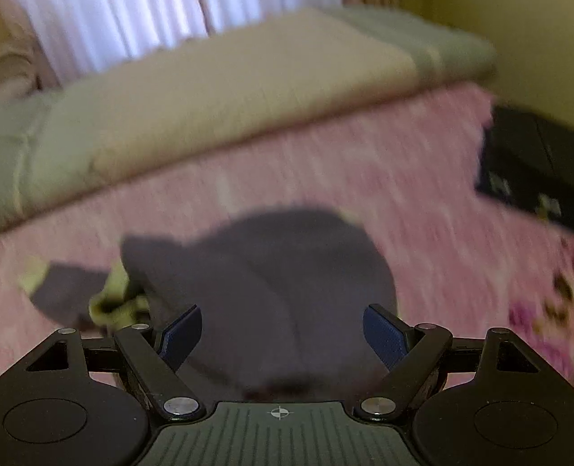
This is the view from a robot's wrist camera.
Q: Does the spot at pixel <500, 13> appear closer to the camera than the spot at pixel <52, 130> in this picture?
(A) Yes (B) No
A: (B)
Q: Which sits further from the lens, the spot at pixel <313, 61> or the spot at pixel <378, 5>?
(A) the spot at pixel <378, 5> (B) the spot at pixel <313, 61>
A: (A)
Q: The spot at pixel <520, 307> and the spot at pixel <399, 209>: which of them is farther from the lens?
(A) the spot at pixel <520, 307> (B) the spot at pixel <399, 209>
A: (B)
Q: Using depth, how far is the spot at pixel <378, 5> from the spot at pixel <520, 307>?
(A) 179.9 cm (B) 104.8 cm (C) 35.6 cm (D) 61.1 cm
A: (A)
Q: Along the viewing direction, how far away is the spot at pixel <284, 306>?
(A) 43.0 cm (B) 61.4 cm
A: (A)
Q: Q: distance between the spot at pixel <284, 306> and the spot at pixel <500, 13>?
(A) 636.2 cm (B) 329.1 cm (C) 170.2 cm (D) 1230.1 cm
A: (C)
